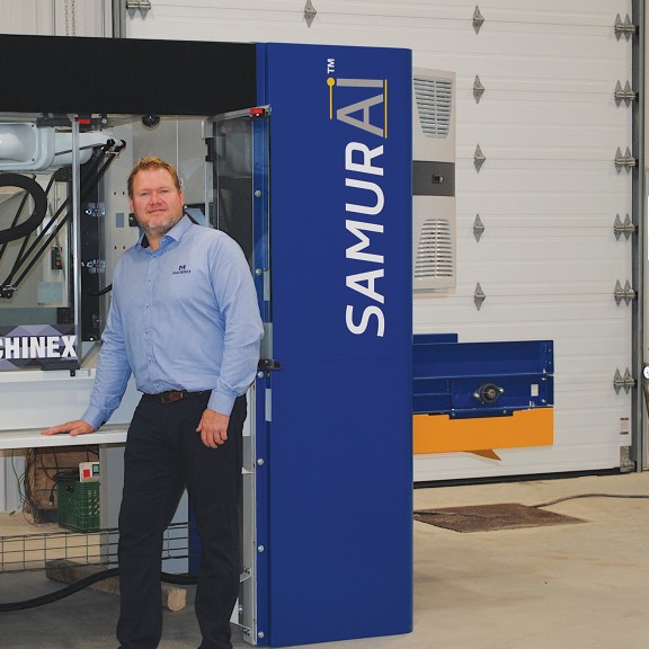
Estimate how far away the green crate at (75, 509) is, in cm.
632.4
